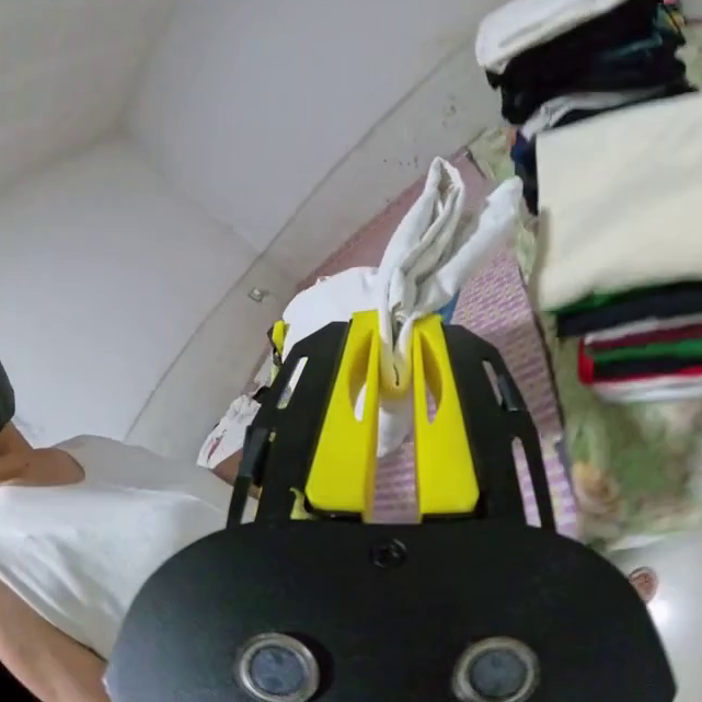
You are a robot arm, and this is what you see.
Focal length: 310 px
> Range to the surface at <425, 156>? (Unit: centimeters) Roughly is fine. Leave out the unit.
148
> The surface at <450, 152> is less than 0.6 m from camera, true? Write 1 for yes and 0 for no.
0
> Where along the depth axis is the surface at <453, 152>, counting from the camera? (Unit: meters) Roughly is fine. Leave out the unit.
1.42
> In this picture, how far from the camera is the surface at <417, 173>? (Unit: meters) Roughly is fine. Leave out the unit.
1.58
